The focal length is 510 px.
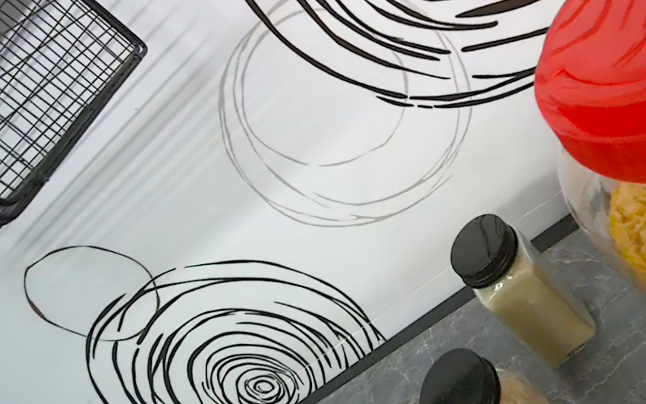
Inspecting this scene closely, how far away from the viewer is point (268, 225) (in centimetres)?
47.2

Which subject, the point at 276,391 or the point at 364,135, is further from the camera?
the point at 276,391

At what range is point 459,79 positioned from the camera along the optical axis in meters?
0.37

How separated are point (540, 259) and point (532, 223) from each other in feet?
0.44

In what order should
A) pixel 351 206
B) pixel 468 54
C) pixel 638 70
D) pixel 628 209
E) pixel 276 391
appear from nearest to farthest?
pixel 638 70 < pixel 628 209 < pixel 468 54 < pixel 351 206 < pixel 276 391

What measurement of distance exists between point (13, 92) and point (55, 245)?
166 millimetres

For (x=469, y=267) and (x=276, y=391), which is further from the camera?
(x=276, y=391)

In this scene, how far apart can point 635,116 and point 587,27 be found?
4.9 centimetres

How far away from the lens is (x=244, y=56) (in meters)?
0.38

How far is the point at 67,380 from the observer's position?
61.9cm

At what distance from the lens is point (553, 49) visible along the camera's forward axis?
0.18 m

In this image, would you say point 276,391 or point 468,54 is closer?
point 468,54

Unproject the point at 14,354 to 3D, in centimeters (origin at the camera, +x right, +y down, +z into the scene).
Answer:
(-29.7, 13.7, 59.9)

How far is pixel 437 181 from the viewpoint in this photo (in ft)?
1.39

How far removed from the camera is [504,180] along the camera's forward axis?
0.41 meters

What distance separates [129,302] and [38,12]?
286mm

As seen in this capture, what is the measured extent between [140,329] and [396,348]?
256mm

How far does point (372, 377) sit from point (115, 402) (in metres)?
0.31

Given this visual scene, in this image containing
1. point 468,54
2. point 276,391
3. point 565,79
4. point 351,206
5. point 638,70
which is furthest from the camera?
point 276,391

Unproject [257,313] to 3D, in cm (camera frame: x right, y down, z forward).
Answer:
(-5.7, 9.8, 53.5)

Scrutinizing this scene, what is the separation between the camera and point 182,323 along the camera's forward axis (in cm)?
55.3

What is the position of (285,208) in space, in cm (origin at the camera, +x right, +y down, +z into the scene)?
(-2.7, 0.3, 45.8)

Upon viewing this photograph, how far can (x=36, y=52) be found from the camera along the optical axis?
1.125ft
